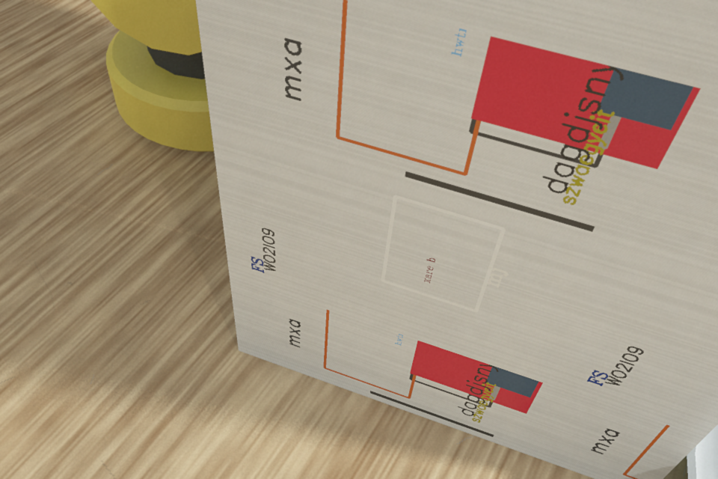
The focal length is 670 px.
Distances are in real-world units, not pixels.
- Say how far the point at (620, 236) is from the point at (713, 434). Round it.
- approx 13 centimetres
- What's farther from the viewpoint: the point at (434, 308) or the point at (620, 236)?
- The farther one is the point at (434, 308).
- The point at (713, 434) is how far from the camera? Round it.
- Close to 26 centimetres.
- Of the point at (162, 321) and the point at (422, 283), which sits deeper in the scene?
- the point at (162, 321)
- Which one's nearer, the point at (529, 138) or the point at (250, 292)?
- The point at (529, 138) is closest.
